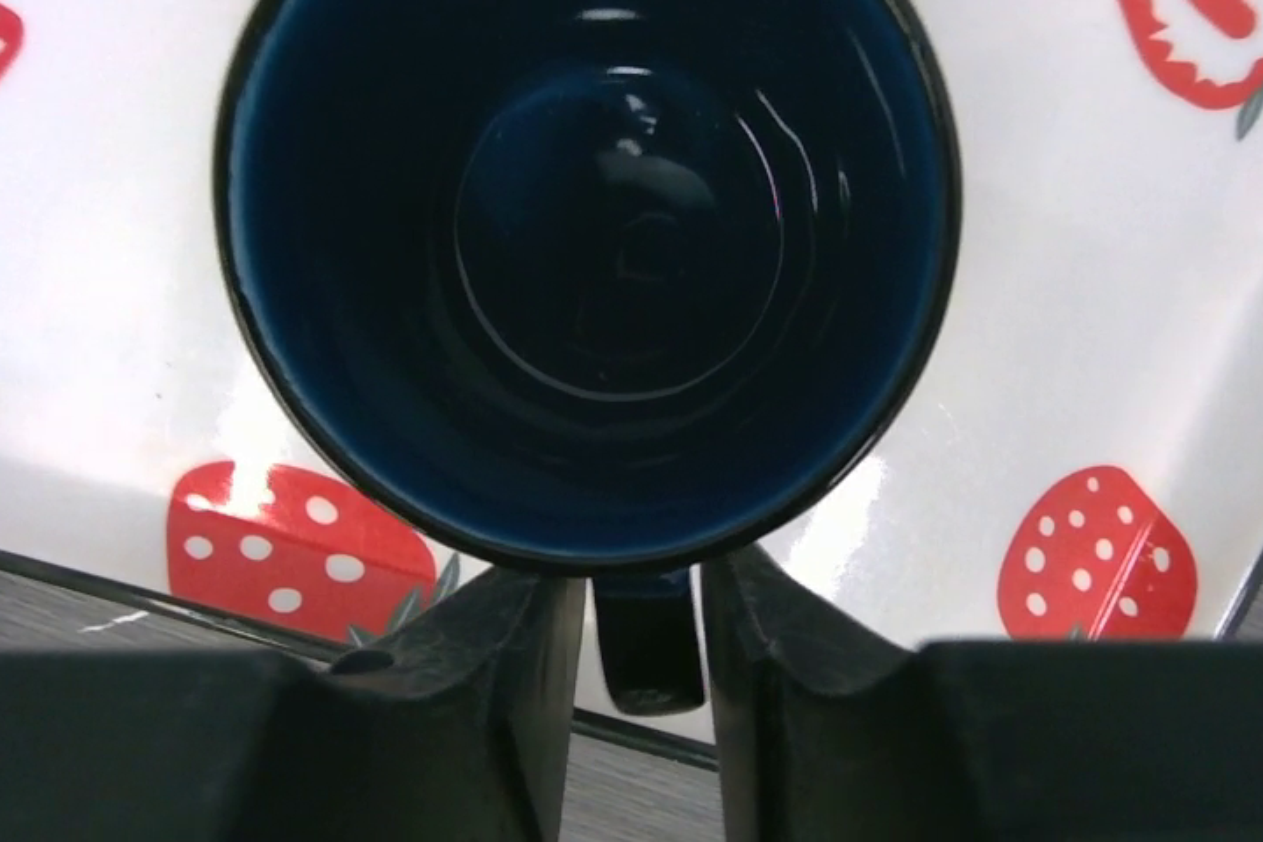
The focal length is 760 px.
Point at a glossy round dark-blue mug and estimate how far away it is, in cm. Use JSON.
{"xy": [590, 209], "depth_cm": 13.9}
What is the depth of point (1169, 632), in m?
0.196
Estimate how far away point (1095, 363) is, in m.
0.182
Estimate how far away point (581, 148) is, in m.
0.135
